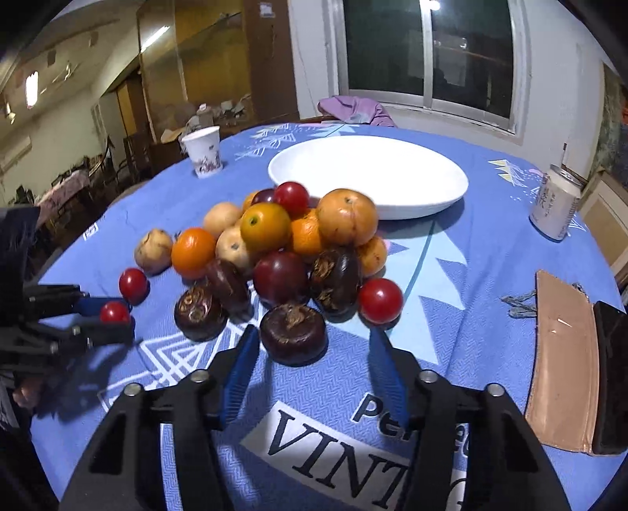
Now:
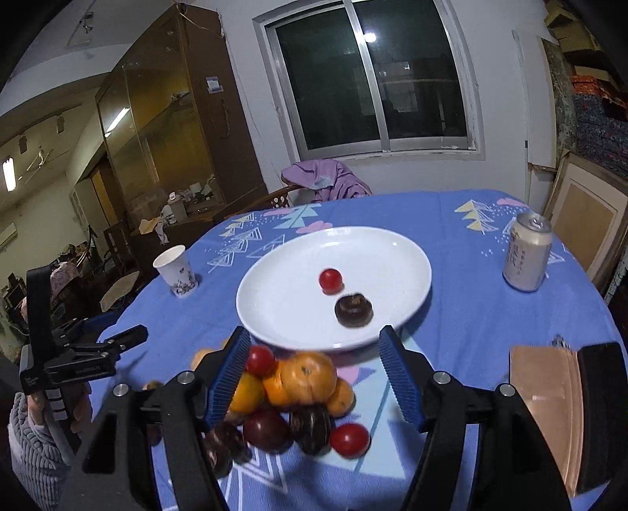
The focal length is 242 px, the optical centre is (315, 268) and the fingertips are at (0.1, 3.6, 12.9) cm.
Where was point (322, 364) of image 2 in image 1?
[367, 202]
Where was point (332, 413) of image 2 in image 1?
[363, 268]
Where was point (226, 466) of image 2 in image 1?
[219, 322]
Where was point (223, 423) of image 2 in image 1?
[231, 263]
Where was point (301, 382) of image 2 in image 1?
[343, 211]
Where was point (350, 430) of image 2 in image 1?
[384, 286]
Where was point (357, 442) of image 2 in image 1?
[391, 301]
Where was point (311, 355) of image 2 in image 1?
[355, 193]
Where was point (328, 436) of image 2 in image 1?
[358, 288]
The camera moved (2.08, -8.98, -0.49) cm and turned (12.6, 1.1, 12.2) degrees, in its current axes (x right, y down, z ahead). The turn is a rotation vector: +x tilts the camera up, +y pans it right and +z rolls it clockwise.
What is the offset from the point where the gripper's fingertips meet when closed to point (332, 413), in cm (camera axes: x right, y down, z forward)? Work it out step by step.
In image 1: (363, 268)
Lens distortion: too large to triangulate
Estimated depth ≈ 17.5 cm
Right of the camera ≈ 1.4 cm
Down from the camera ≈ 12.0 cm
From the fingertips = (right, down, depth) − fingertips = (1.4, 12.0, 17.5) − (0.1, 3.6, 12.9) = (1.3, 8.4, 4.6) cm
Between the fingers? no
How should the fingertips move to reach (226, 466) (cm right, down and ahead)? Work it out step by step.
In image 1: (219, 322)
Lens distortion: too large to triangulate
Estimated depth ≈ 14.9 cm
Right of the camera ≈ -7.9 cm
Down from the camera ≈ 17.5 cm
From the fingertips = (right, down, depth) − fingertips = (-7.9, 17.5, 14.9) − (0.1, 3.6, 12.9) = (-8.0, 13.9, 2.0) cm
Between the fingers? no
